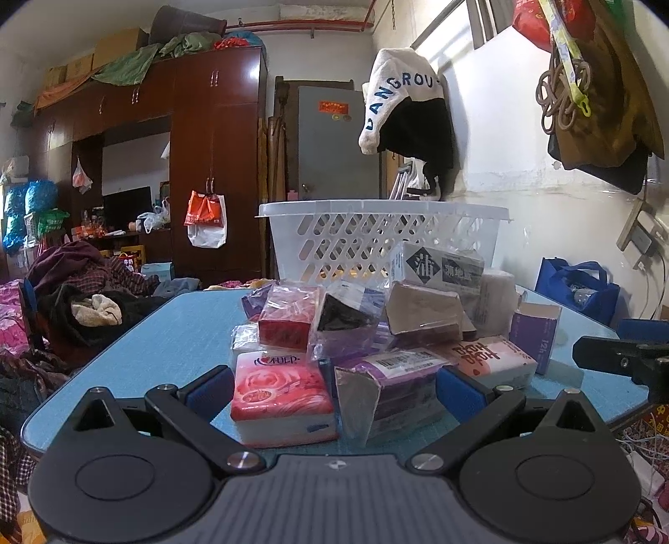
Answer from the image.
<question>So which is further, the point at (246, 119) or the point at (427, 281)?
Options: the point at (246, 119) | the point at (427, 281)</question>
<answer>the point at (246, 119)</answer>
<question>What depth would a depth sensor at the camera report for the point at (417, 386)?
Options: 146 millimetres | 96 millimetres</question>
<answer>146 millimetres</answer>
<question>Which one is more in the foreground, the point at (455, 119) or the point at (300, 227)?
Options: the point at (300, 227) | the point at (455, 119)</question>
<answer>the point at (300, 227)</answer>
